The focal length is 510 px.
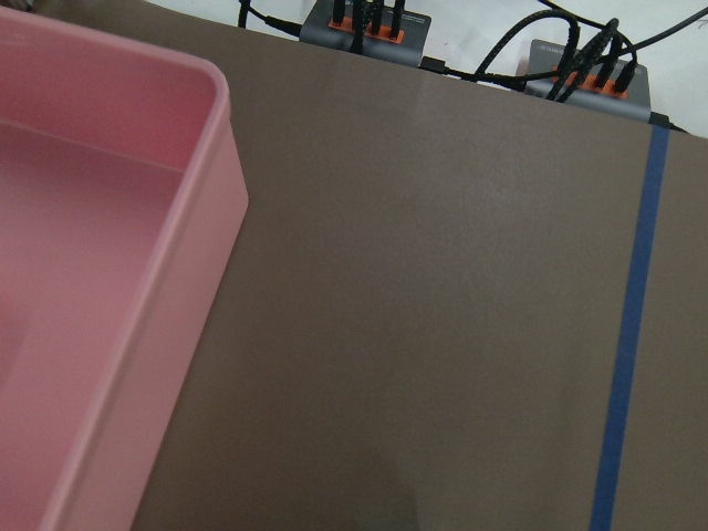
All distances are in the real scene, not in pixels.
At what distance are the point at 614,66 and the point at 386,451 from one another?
0.33 meters

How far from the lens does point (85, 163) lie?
11.03 inches

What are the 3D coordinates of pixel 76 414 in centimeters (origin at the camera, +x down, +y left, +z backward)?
(7.3, 13.6, -24.8)

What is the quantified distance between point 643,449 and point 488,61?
0.26 m

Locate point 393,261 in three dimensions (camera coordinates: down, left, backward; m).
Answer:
(-0.001, -0.020, -0.273)

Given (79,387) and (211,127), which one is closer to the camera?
(211,127)

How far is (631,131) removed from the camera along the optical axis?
0.968ft

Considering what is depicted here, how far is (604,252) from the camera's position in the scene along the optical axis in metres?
0.28

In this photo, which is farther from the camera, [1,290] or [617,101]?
[617,101]

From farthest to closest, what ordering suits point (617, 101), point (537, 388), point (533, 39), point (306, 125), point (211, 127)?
point (533, 39), point (617, 101), point (306, 125), point (537, 388), point (211, 127)

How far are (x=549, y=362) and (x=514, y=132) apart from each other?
130 millimetres

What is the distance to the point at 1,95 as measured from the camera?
0.833ft

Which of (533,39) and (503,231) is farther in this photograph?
(533,39)

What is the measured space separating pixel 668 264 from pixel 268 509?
0.796ft

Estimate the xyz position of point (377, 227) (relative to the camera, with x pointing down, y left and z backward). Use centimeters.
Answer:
(-2.0, -1.2, -27.7)

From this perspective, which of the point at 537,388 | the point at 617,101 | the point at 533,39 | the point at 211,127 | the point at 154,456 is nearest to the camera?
the point at 211,127

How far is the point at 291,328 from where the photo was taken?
0.26m

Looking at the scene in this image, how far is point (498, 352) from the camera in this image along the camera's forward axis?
0.862ft

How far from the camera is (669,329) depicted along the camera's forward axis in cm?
26.8

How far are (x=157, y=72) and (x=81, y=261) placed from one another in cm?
12.1

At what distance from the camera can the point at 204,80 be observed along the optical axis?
18.9 cm

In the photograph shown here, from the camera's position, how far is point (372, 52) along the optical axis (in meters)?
0.39

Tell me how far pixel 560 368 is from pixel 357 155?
0.513 feet
